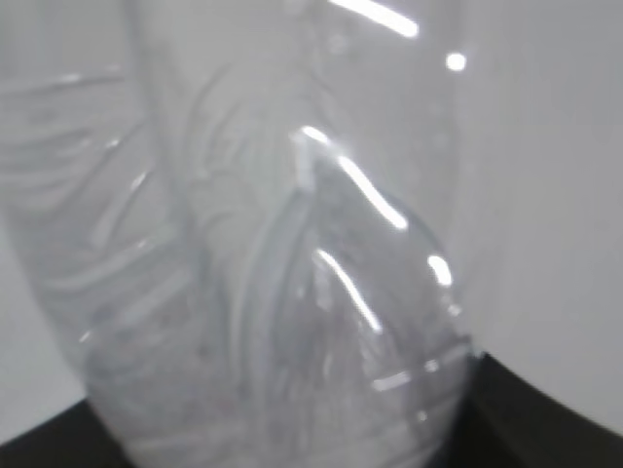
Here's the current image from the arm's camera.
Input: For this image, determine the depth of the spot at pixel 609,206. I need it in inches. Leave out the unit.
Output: 11.5
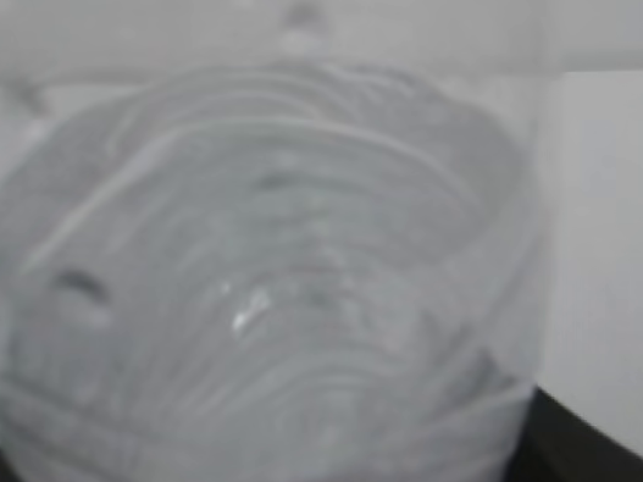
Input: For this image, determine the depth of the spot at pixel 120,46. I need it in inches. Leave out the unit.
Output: 16.2
